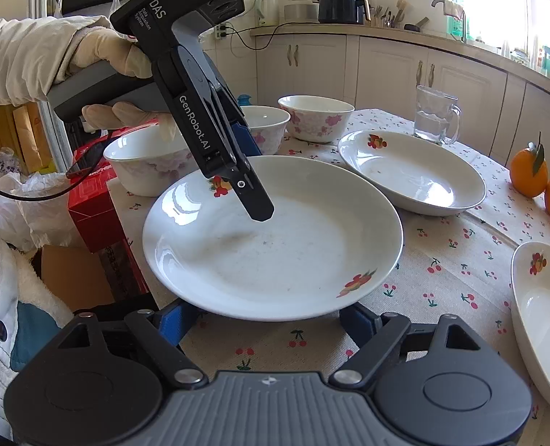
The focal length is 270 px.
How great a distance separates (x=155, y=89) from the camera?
162 millimetres

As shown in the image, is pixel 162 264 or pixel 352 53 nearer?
pixel 162 264

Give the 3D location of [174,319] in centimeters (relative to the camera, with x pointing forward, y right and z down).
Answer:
(10.0, -4.1, 3.9)

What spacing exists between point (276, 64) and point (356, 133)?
5.118 ft

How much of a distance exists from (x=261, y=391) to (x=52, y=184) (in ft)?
2.368

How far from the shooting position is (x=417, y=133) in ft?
1.395

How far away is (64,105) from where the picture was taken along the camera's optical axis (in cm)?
15.6

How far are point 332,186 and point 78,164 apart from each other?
0.467m

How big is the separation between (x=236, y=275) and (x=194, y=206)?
64 mm

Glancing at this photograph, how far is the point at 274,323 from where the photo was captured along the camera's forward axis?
148mm

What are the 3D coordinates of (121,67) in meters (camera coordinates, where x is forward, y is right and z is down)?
(0.143, -0.106, -0.112)

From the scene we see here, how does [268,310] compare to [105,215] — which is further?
[105,215]

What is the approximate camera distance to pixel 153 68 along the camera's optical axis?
12.9cm

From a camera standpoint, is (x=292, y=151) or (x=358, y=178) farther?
(x=292, y=151)

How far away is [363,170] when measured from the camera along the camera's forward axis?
29.6cm

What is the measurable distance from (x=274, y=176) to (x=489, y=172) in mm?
388

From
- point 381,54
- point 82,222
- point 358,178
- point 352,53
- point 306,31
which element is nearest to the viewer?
point 358,178

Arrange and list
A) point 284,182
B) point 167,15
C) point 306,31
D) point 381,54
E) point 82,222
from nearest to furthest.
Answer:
1. point 167,15
2. point 284,182
3. point 82,222
4. point 381,54
5. point 306,31

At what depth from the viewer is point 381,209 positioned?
17.0 cm

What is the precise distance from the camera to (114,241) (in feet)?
1.195

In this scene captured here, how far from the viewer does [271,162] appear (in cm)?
22.3

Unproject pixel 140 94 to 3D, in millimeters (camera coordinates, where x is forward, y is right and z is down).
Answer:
(163, -97, -95)

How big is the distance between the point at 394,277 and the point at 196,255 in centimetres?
13.7
